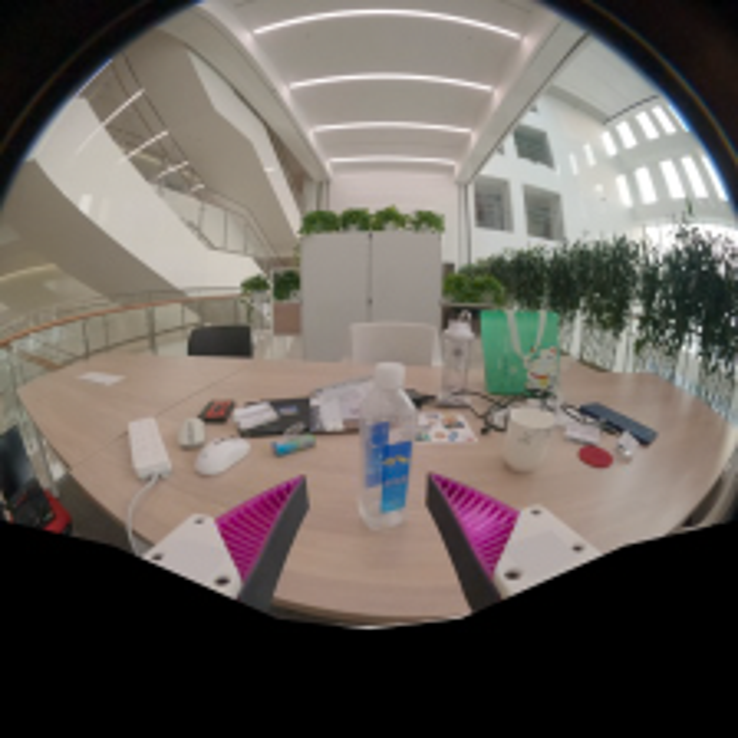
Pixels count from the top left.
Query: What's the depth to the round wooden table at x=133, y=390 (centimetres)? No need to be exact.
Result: 74
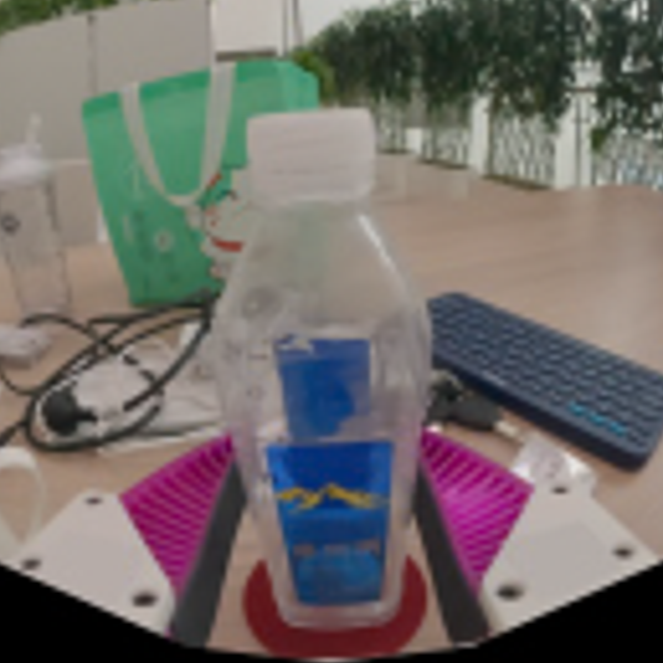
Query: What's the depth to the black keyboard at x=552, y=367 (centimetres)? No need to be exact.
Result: 30
